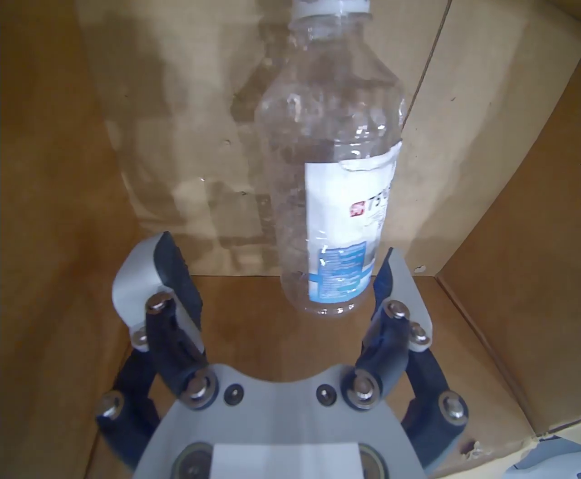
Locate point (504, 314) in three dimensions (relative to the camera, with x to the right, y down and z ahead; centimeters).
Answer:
(18.1, 6.0, 16.4)

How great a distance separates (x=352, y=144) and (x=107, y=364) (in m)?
0.17

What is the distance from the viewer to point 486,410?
0.458ft

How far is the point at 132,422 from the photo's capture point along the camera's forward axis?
0.06 meters

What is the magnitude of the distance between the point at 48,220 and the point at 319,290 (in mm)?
131

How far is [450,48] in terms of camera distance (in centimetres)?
10.7

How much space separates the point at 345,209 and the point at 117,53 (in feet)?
0.44

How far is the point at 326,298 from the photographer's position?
0.436 ft

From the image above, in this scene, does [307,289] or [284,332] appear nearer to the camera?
[307,289]

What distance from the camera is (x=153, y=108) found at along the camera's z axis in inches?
4.50

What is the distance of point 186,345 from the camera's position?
0.07 meters

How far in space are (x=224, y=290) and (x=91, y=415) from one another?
0.11 m

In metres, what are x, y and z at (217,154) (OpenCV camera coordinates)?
(-0.041, -0.054, 0.135)

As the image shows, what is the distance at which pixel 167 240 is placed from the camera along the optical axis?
10.9cm

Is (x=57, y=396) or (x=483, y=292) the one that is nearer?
(x=57, y=396)

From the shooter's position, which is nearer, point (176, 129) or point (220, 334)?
point (176, 129)

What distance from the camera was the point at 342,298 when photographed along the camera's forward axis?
13.4 cm

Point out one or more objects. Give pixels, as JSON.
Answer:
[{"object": "clear plastic bottle", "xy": [327, 149]}]
